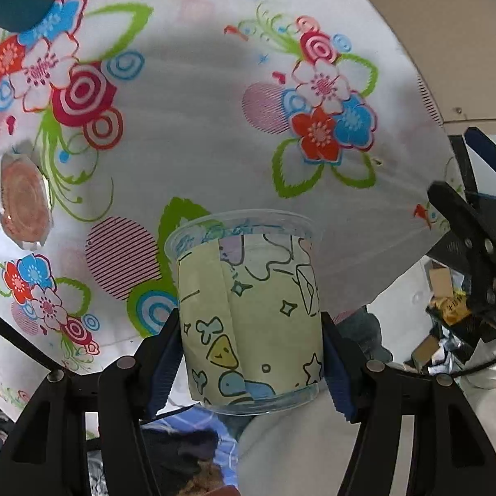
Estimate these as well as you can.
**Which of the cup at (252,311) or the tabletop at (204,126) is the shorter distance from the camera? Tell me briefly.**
It looks like the cup is nearer.

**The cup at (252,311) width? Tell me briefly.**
About 5 cm across.

